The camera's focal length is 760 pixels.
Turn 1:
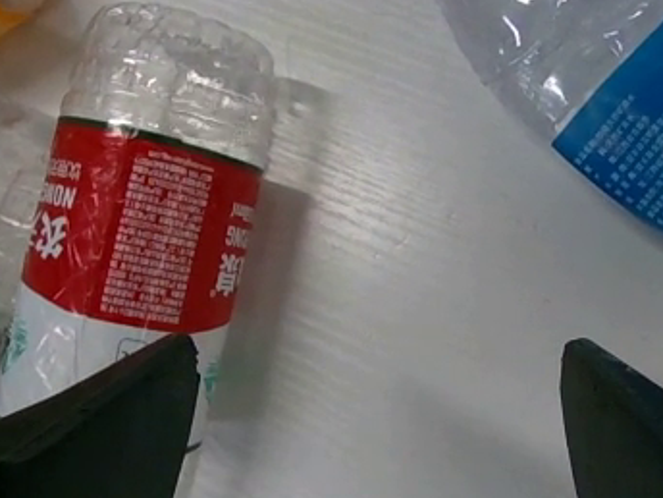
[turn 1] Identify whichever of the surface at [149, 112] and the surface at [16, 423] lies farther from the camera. the surface at [149, 112]
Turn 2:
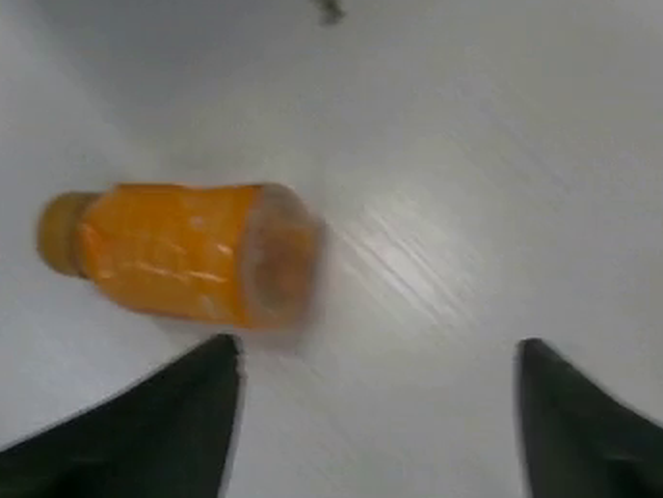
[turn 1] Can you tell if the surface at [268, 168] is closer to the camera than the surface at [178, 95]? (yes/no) no
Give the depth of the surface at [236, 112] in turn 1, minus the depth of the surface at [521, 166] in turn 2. -10.9 cm
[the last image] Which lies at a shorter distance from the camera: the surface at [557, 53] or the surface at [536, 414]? the surface at [536, 414]
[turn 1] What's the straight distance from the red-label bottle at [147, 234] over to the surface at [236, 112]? 4.3 cm
